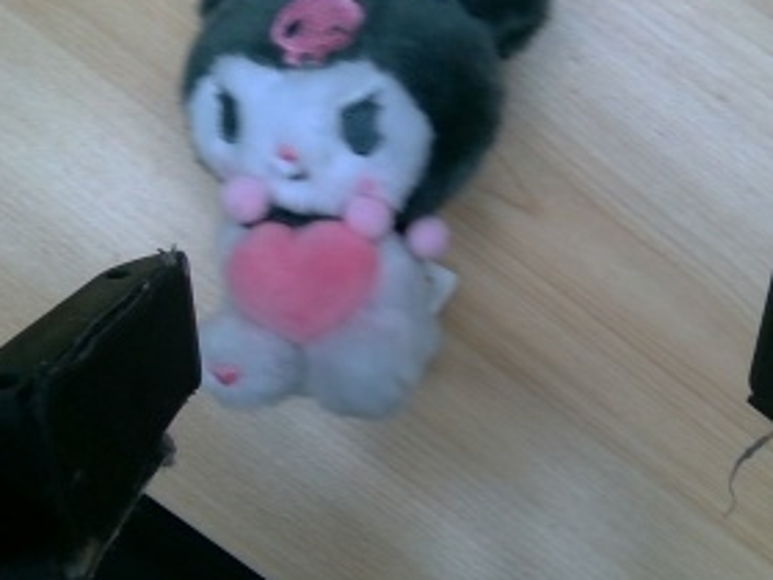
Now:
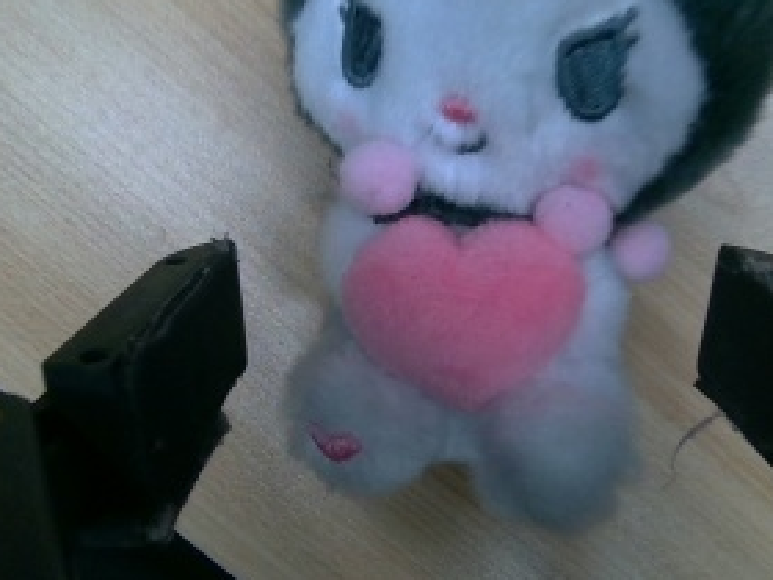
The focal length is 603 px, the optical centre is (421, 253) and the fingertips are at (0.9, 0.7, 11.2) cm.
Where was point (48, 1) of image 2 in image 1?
[26, 92]
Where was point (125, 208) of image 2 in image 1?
[88, 239]
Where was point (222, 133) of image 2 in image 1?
[157, 180]
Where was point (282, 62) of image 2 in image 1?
[185, 129]
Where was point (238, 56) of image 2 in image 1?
[167, 123]
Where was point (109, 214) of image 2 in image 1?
[76, 244]
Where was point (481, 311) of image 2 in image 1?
[304, 276]
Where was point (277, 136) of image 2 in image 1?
[197, 179]
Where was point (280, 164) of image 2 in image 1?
[200, 199]
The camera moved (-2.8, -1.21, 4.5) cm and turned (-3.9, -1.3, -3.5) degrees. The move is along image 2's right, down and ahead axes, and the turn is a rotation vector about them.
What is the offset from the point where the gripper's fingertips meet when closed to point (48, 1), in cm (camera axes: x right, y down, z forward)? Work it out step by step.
Match in image 1: (26, 92)
Lens distortion: small
With the camera's turn undone = (26, 92) rotated by (3.9, 1.3, 3.5) degrees = (49, 26)
Disparity in y = 26 - 1 = 25 px
Pixels from centre = 26 - 253 = -227 px
Depth = (focal length × move down - pixels from centre × move ahead) / disparity = (603 × (-1.21) - (-227) × 4.5) / 25 = (-729.63 - (-1021.5)) / 25 = 291.87 / 25 = 11.7 cm
Right of the camera = (x - centre x) × depth / focal length = (48 - 421) × 11.7 / 603 = -7.2 cm
Down from the camera = (y - centre y) × depth / focal length = (1 - 253) × 11.7 / 603 = -4.9 cm
Offset = (right, down, depth) - fingertips = (-7.2, -4.9, 11.7) - (0.9, 0.7, 11.2) = (-8.1, -5.6, 0.5) cm
If I closed now, would that point be between the fingertips? no
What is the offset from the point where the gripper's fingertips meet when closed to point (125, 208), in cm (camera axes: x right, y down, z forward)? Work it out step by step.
Match in image 1: (88, 239)
Lens distortion: small
With the camera's turn undone = (88, 239) rotated by (3.9, 1.3, 3.5) degrees = (107, 178)
Disparity in y = 178 - 208 = -30 px
Pixels from centre = 178 - 253 = -75 px
Depth = (focal length × move down - pixels from centre × move ahead) / disparity = (603 × (-1.21) - (-75) × 4.5) / (-30) = (-729.63 - (-337.5)) / (-30) = -392.13 / (-30) = 13.1 cm
Right of the camera = (x - centre x) × depth / focal length = (125 - 421) × 13.1 / 603 = -6.4 cm
Down from the camera = (y - centre y) × depth / focal length = (208 - 253) × 13.1 / 603 = -1.0 cm
Offset = (right, down, depth) - fingertips = (-6.4, -1.0, 13.1) - (0.9, 0.7, 11.2) = (-7.3, -1.7, 1.9) cm
If I closed now, would that point be between the fingertips? no
